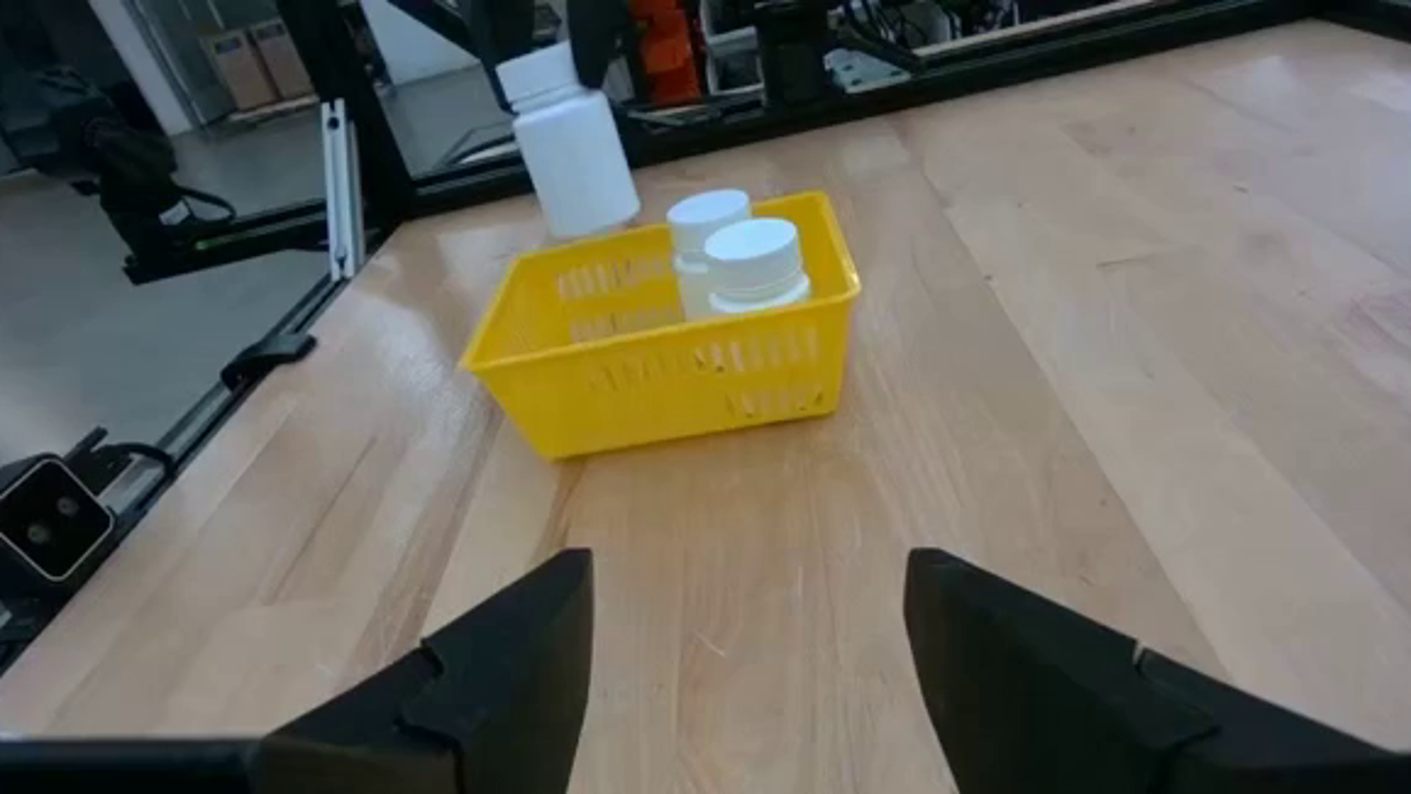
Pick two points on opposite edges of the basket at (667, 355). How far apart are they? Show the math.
Real size ≈ 14.6 cm
Opposite edges: (472, 372), (855, 295)
Apparent size = √((855 - 472)² + (372 - 295)²) = 391 px
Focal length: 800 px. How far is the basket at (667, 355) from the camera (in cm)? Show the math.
Distance from the camera = focal length × real size / apparent size = 800 × 14.6 / 391 = 29.9 cm
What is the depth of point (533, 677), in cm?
7.6
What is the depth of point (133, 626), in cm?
32.2
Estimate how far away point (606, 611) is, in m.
0.265
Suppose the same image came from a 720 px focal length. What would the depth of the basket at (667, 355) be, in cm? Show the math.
Distance from the camera = focal length × real size / apparent size = 720 × 14.6 / 391 = 26.9 cm
